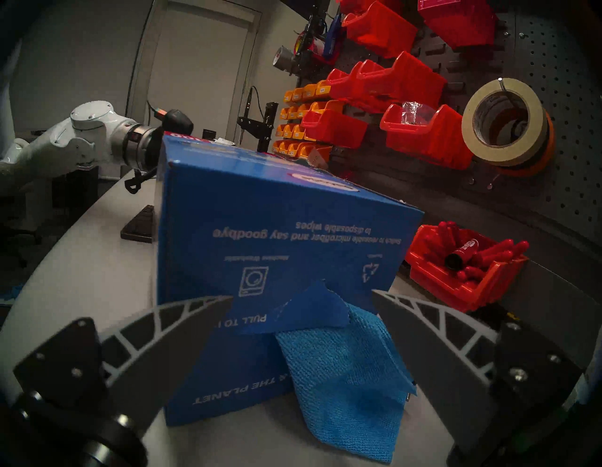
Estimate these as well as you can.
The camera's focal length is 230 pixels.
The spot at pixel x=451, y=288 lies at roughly 23.1cm from the camera.
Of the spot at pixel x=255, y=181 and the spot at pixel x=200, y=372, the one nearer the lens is the spot at pixel x=255, y=181.
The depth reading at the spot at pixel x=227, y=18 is 192.2cm.
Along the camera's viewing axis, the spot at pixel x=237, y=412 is 16.4cm out.
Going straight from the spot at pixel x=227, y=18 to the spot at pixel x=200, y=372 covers 292.9cm.
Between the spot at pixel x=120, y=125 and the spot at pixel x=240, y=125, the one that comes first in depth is the spot at pixel x=120, y=125.
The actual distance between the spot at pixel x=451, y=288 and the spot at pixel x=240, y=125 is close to 94.5cm.
